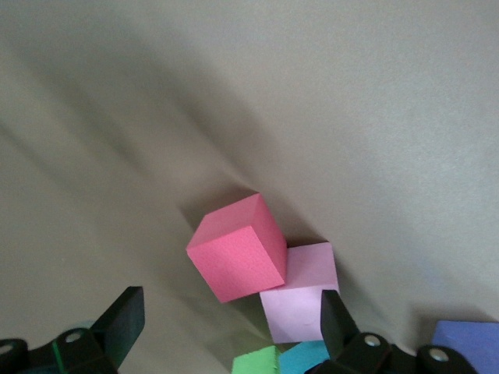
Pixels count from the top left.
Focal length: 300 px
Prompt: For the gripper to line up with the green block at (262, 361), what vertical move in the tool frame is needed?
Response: down: 14.8 centimeters

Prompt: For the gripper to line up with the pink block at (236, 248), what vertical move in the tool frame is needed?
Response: up: 1.0 centimeters

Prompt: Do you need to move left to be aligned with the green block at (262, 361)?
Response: nope

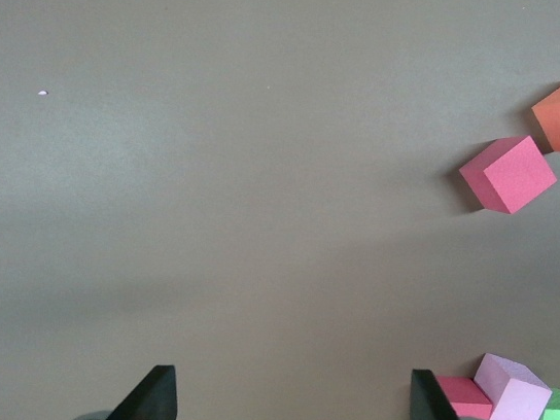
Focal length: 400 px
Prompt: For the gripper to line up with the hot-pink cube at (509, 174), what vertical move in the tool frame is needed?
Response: up: 10.6 centimeters

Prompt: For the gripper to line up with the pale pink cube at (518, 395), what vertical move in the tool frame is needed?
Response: down: 15.1 centimeters

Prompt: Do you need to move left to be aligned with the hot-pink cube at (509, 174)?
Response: nope

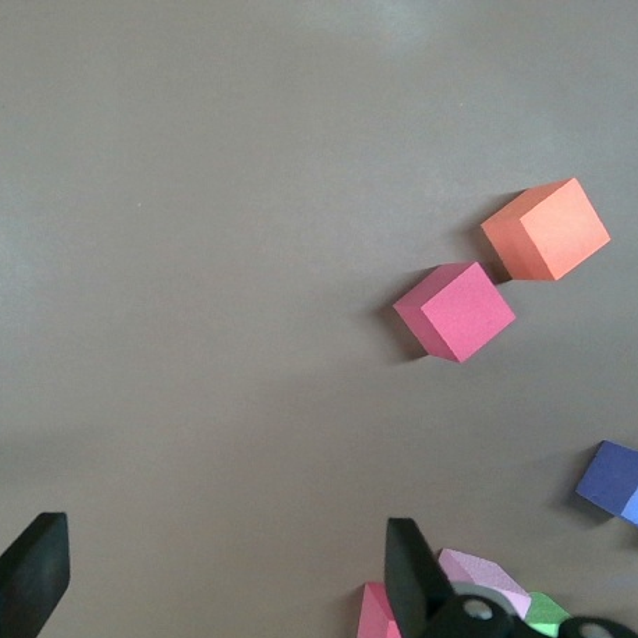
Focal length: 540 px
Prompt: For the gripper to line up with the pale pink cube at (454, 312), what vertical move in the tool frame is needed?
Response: up: 6.0 centimeters

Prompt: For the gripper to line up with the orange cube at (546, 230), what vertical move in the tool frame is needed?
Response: up: 12.7 centimeters

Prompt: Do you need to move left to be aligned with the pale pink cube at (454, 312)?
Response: nope

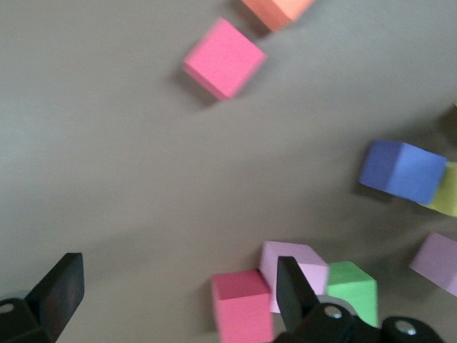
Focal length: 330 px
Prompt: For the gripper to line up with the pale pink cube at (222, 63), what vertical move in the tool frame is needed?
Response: up: 13.4 centimeters

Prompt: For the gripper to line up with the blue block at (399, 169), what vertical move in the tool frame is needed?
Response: up: 1.9 centimeters

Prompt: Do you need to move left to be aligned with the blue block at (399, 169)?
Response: nope

